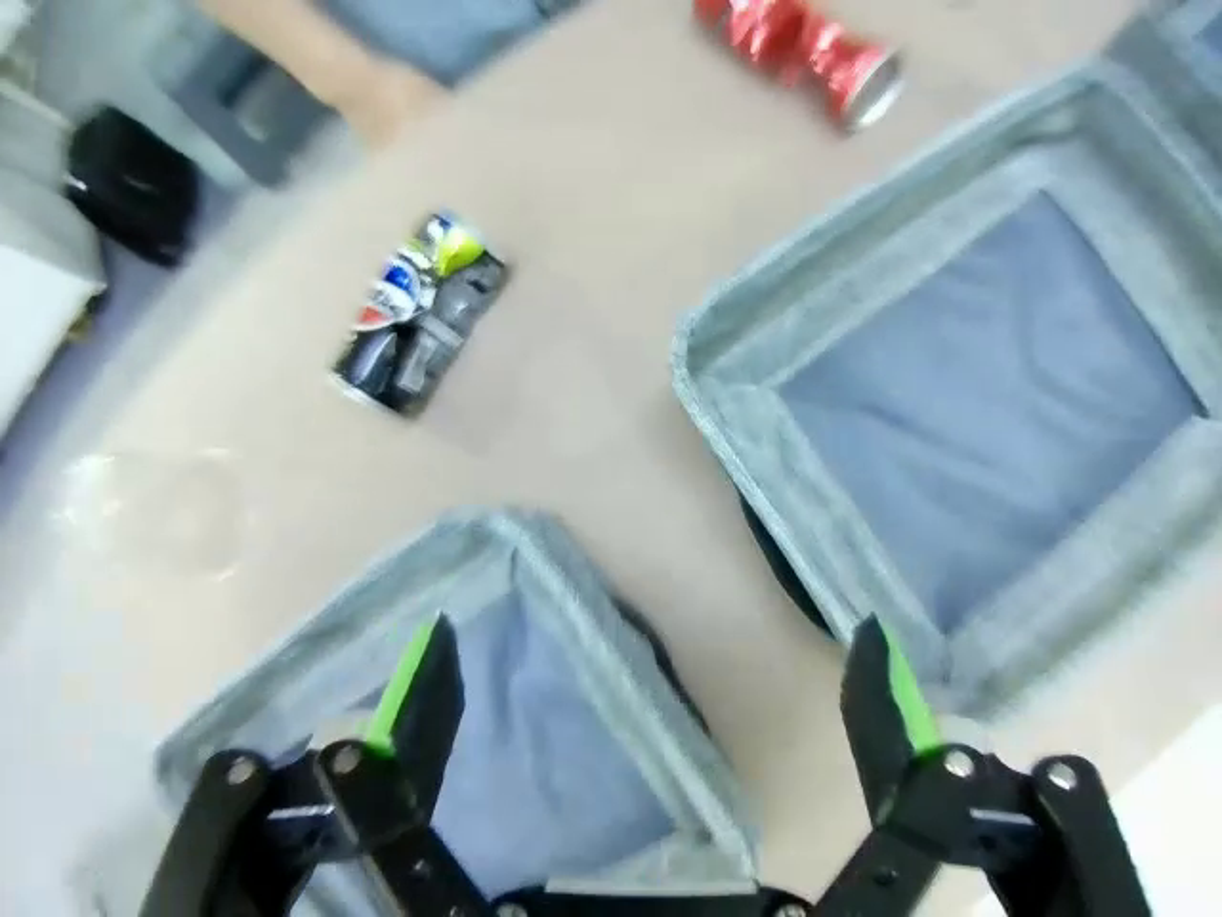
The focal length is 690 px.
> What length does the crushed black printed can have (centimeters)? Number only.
10
